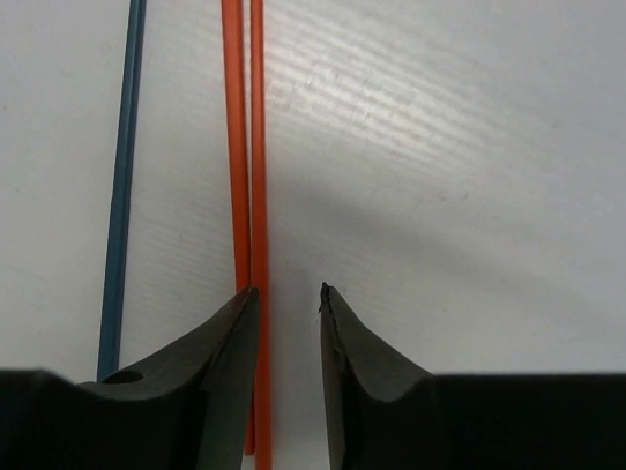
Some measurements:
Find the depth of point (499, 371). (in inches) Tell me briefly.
The camera is separated from point (499, 371) by 7.3 inches.
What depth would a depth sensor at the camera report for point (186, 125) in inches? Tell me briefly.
Point (186, 125) is at a depth of 6.5 inches.
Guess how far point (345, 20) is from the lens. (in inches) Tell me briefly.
Along the camera's viewing axis, point (345, 20) is 6.3 inches out.
